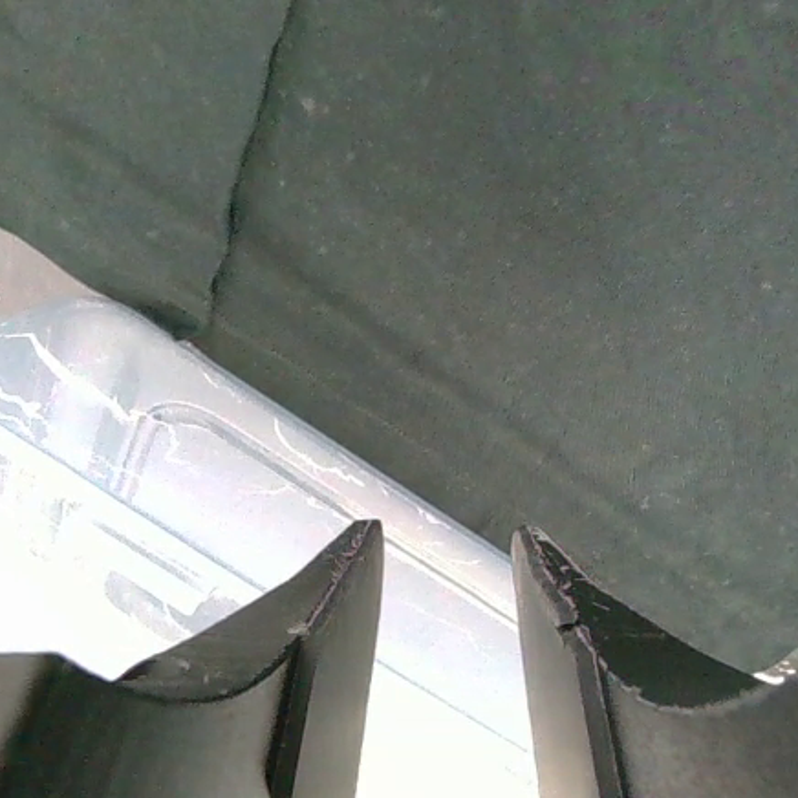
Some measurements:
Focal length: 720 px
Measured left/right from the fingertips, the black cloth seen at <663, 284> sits 0.055 meters right.
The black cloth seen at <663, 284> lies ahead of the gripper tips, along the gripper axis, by 0.070 meters.
